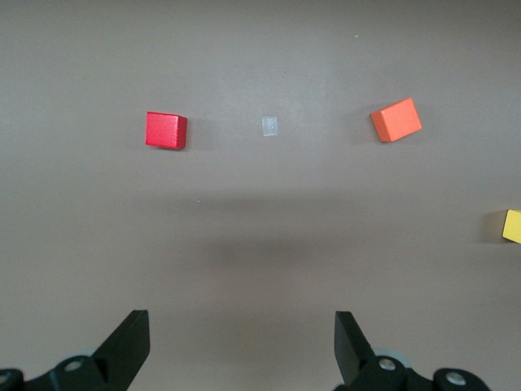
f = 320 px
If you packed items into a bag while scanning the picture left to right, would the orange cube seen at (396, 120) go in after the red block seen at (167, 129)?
yes

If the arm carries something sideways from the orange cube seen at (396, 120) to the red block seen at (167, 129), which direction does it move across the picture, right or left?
left

